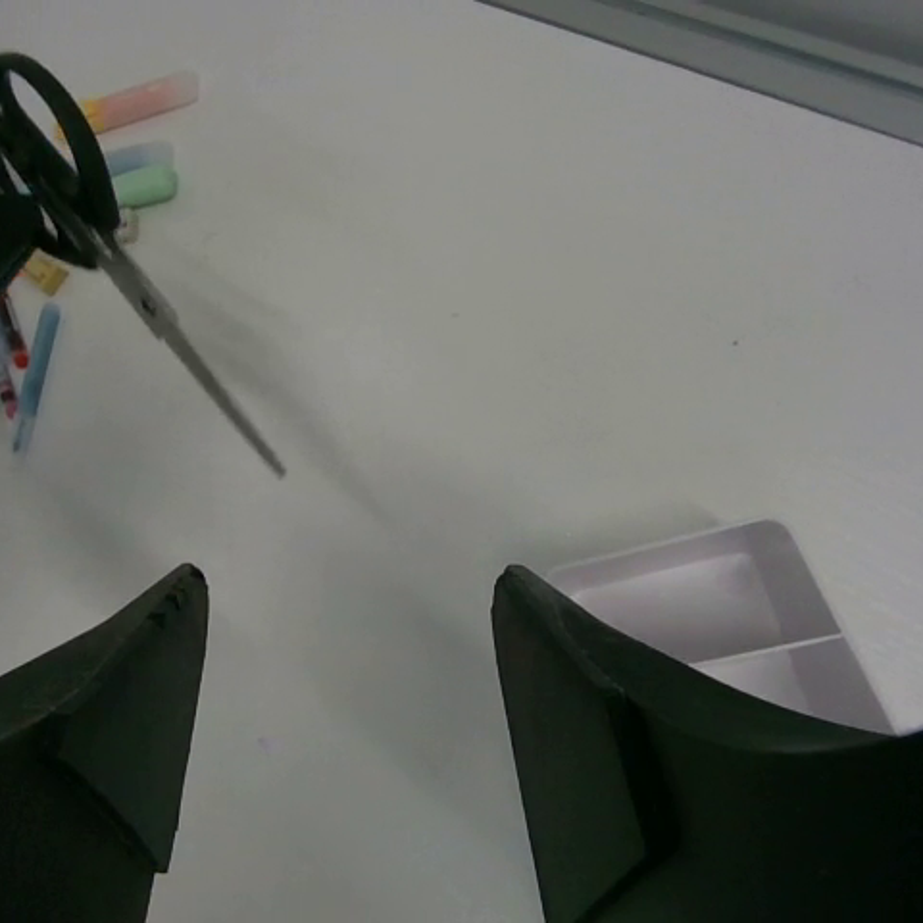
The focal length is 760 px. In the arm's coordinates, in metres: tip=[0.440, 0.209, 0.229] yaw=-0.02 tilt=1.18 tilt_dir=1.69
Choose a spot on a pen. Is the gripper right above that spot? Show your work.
Pen: at (49, 322)
Where the gripper would land: (515, 660)
Offset right in the image ~ -0.299 m
Offset up in the image ~ 0.235 m
Image right, in the arm's axes = (cos(yaw), sin(yaw)) = (cos(-0.02), sin(-0.02)) = (1.000, -0.020)
Image up, in the arm's axes = (-sin(yaw), cos(yaw)) = (0.020, 1.000)
Move = offset right * image right + offset up * image up = -0.299 * (1.000, -0.020) + 0.235 * (0.020, 1.000) = (-0.294, 0.241) m
Target = tip + move = (0.440, 0.209) + (-0.294, 0.241) = (0.146, 0.450) m
Length of the move = sqrt((-0.294)**2 + 0.241**2) = 0.380 m
Lined up (within 0.02 m)? 0.380 >= 0.02, so no
